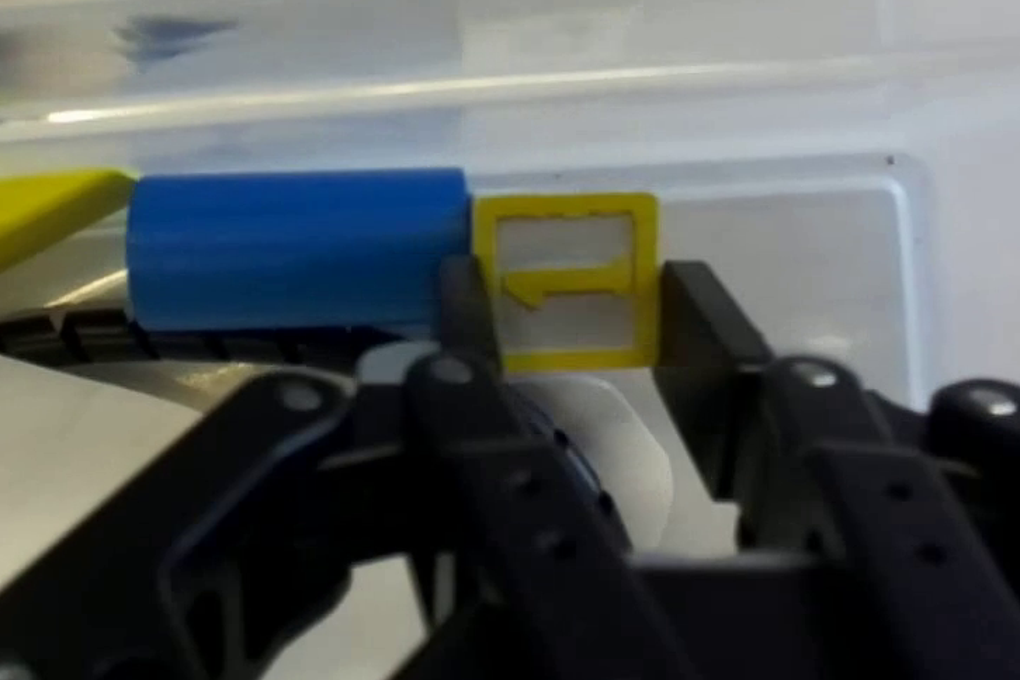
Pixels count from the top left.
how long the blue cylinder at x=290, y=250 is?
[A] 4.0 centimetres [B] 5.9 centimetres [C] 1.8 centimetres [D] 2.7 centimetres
B
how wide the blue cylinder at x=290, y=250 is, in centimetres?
2.7 centimetres
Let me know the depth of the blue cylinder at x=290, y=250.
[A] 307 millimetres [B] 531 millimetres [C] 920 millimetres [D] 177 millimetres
D
